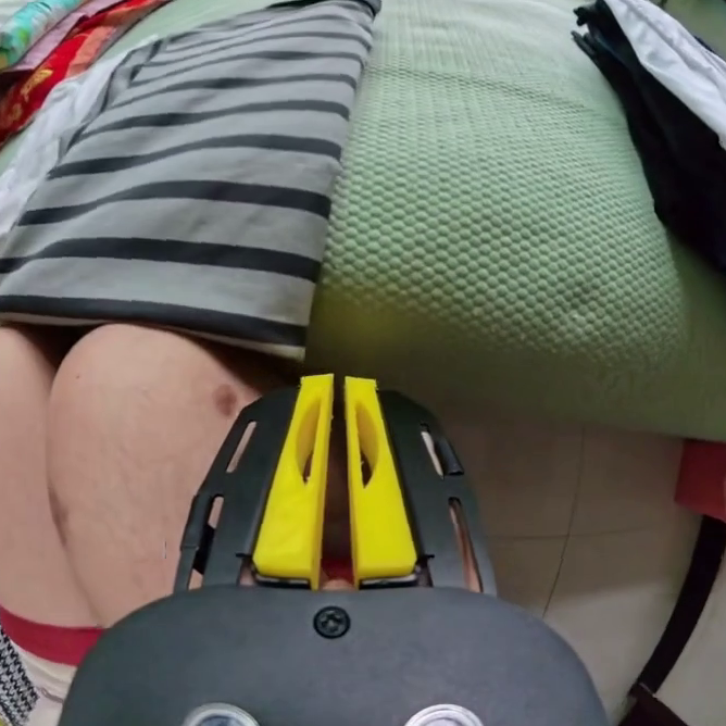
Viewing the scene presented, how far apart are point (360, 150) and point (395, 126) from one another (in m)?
0.037

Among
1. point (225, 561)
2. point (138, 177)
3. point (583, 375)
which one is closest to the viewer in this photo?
point (225, 561)

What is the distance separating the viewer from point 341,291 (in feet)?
0.545

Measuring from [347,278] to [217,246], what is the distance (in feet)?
0.235

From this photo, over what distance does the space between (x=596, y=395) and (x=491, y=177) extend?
16.2cm

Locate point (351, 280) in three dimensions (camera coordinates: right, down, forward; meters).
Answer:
(-0.006, -0.045, 0.164)

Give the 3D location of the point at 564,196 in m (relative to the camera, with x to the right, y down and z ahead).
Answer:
(0.131, -0.111, 0.159)

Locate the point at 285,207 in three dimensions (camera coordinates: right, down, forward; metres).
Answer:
(-0.040, -0.083, 0.148)

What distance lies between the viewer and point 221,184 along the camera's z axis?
140 mm

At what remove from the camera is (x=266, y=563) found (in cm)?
5.5

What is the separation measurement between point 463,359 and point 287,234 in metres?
0.123

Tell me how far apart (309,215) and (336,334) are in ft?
0.226

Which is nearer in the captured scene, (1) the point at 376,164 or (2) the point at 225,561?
(2) the point at 225,561

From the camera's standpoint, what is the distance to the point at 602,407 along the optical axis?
19.1cm

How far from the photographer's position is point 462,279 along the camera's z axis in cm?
16.2

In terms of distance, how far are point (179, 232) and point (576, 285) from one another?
228 mm

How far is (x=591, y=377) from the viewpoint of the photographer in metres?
0.175

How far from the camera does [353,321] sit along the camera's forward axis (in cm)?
17.4

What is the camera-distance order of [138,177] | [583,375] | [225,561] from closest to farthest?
[225,561], [138,177], [583,375]

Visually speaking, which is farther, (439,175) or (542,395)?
(542,395)

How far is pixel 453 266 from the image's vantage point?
6.33 inches

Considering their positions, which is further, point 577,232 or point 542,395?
point 542,395

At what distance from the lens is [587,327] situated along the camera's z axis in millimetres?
161
